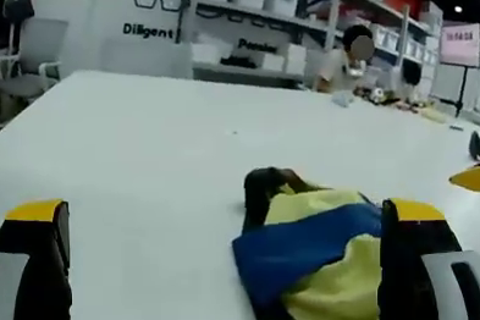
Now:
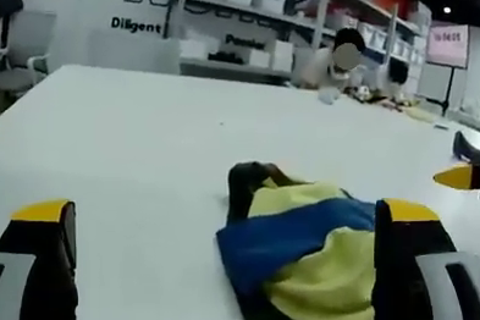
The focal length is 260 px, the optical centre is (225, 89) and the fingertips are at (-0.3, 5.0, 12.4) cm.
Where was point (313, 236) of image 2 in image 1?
[333, 244]
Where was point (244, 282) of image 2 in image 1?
[262, 293]
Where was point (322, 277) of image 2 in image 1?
[341, 287]
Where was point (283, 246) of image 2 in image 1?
[303, 255]
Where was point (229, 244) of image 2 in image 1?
[245, 253]
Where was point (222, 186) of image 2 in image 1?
[238, 193]
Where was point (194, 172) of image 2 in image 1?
[208, 179]
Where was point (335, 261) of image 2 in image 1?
[355, 270]
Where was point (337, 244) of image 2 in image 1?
[358, 253]
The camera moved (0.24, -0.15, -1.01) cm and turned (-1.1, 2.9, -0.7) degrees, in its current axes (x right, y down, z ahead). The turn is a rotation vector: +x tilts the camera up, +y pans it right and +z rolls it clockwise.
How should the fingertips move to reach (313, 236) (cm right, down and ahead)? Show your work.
Match in image 1: (333, 244)
Lens distortion: too large to triangulate
Depth ~ 22.3 cm
Right of the camera ~ 8.9 cm
Down from the camera ~ 14.9 cm
From the fingertips = (right, down, depth) - fingertips = (8.9, 14.9, 22.3) - (-0.3, 5.0, 12.4) = (9.2, 9.9, 9.9) cm
Between the fingers? no
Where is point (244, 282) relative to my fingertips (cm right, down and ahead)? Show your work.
Match in image 1: (262, 293)
Lens distortion: too large to triangulate
Depth ~ 16.9 cm
Right of the camera ~ 1.6 cm
Down from the camera ~ 15.8 cm
From the fingertips = (right, down, depth) - fingertips = (1.6, 15.8, 16.9) - (-0.3, 5.0, 12.4) = (1.9, 10.8, 4.5) cm
Between the fingers? no
